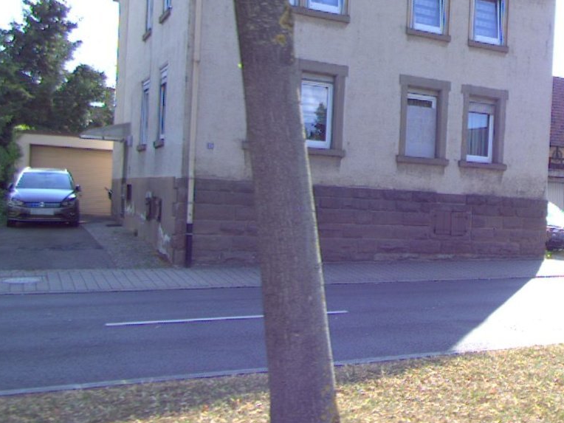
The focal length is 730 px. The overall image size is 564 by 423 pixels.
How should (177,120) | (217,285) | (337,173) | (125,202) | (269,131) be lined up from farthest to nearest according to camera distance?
1. (125,202)
2. (337,173)
3. (177,120)
4. (217,285)
5. (269,131)

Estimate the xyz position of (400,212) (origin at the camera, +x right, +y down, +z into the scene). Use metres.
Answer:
(2.75, 0.01, 16.70)

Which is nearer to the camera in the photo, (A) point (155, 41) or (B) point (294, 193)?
(B) point (294, 193)

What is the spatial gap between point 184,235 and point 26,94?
29656 millimetres

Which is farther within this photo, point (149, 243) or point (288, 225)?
point (149, 243)

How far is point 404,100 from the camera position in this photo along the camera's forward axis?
16.8m

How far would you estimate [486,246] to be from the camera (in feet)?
57.5

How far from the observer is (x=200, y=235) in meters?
15.2

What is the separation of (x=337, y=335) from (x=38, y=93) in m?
36.9

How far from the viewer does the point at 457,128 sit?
17127 millimetres

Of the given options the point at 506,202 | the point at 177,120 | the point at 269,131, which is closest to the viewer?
the point at 269,131

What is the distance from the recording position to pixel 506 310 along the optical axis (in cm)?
953

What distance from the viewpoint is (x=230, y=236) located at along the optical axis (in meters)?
15.4

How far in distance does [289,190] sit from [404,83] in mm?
14144

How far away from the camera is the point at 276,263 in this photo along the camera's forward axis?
325 centimetres

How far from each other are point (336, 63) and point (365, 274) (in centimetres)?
469

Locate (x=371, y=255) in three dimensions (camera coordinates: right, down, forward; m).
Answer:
(2.04, 0.96, 16.42)

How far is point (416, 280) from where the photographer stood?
13599 mm

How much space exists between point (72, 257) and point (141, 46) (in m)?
6.75

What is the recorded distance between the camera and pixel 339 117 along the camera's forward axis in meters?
16.1

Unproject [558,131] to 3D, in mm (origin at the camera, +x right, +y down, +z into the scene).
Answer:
(16268, -4636, 40827)

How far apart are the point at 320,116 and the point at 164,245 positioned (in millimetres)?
4215

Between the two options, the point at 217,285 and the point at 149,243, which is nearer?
the point at 217,285
